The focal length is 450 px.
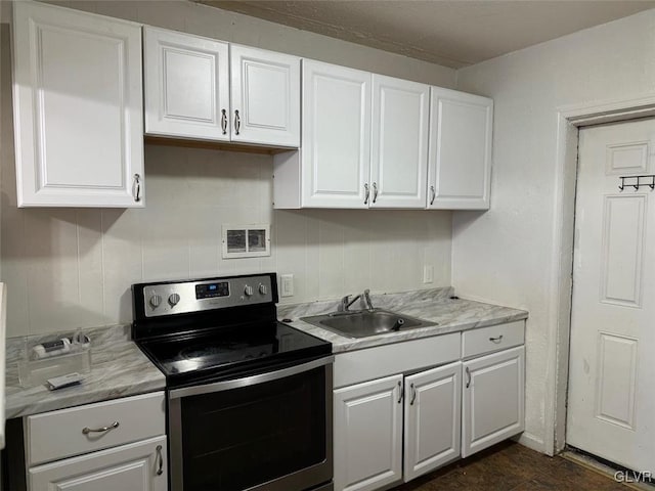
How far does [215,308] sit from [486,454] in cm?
183

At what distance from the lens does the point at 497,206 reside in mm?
2891

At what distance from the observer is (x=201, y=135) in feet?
6.14

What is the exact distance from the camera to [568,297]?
104 inches

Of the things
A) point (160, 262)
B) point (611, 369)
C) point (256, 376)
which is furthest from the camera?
point (611, 369)

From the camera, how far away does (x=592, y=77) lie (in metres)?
2.40

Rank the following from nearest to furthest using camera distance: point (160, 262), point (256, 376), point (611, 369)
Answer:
point (256, 376)
point (160, 262)
point (611, 369)

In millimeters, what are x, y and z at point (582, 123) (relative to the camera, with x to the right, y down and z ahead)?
(1416, -678, 2521)

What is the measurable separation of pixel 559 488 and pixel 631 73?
2.13m

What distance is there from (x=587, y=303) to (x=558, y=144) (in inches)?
36.1

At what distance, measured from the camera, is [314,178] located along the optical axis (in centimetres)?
218

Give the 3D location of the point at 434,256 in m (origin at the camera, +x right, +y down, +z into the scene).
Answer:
(0.73, 0.07, 3.10)

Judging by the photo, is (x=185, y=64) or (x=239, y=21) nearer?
(x=185, y=64)

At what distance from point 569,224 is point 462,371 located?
1.05 meters

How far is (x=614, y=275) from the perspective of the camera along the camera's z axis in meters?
2.47

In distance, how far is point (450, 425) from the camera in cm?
241

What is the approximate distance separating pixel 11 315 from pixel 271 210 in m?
1.23

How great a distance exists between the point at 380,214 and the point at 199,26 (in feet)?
4.69

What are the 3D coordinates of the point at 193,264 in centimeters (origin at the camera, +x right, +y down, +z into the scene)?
(-64, 9, 220)

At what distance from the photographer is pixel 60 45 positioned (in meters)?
1.60

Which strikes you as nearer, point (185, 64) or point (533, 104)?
point (185, 64)

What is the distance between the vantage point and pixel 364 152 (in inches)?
91.3
